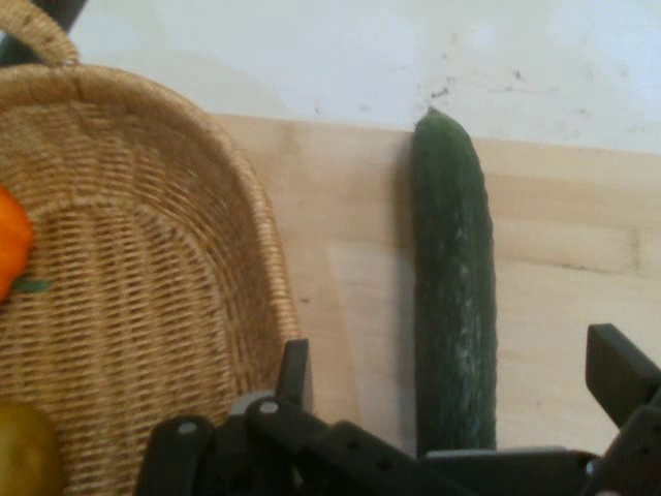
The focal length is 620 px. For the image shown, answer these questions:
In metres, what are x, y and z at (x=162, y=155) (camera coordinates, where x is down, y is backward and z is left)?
(-0.051, -0.346, 0.093)

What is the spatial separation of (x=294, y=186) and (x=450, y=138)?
9.4cm

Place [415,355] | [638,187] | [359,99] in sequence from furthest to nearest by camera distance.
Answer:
[359,99]
[638,187]
[415,355]

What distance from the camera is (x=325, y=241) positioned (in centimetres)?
34.5

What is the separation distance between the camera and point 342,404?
0.308 metres

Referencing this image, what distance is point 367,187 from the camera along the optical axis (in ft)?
1.165

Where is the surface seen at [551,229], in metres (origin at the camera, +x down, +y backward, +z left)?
(-0.009, -0.335, -0.117)

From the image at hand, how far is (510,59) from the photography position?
0.394 metres

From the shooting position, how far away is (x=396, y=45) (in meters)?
0.409

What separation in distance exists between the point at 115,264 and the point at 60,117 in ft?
0.276

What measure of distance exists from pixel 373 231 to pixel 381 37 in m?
0.147

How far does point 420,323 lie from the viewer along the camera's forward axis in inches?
11.51

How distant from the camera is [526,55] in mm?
394

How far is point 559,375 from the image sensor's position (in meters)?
0.307

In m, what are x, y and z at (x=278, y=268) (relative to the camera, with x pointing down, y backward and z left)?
(0.009, -0.259, 0.022)

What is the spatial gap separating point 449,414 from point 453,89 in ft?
0.689

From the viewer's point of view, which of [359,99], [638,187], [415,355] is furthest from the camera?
[359,99]

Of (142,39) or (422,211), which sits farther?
(142,39)

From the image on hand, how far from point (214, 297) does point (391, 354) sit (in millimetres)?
98

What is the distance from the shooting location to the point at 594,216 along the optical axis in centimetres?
33.6

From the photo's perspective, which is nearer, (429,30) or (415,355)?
(415,355)

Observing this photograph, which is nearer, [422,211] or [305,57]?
[422,211]

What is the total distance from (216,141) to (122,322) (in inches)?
4.61
